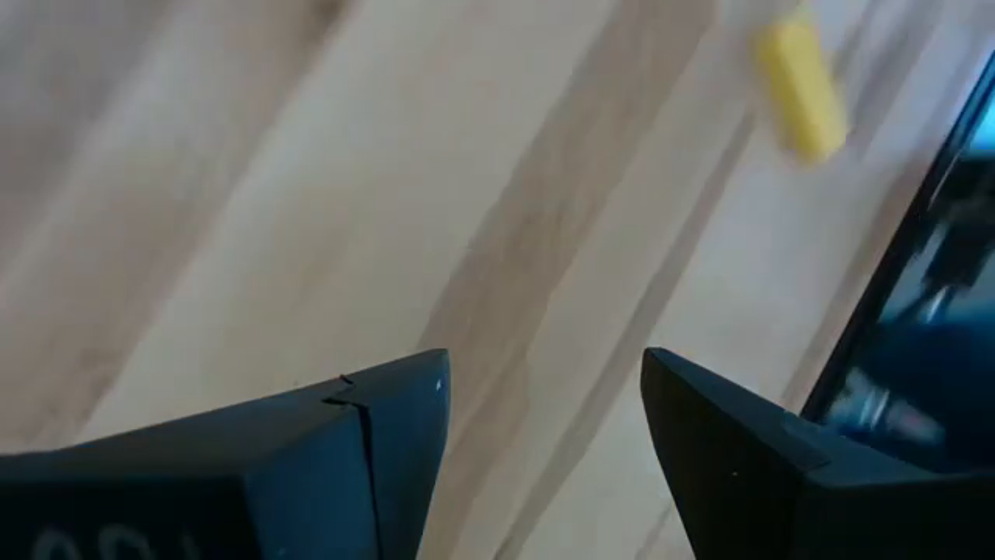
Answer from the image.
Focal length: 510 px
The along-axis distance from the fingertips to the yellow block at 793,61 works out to 17.7 cm.
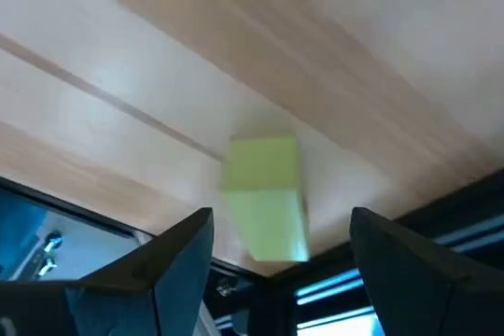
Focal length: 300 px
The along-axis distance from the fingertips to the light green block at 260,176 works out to 1.8 cm.
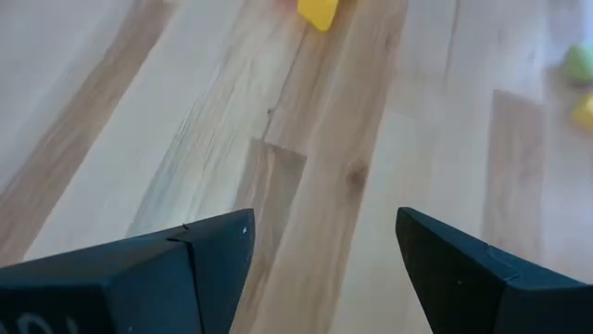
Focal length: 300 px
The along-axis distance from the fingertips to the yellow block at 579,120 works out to 15.6 cm.
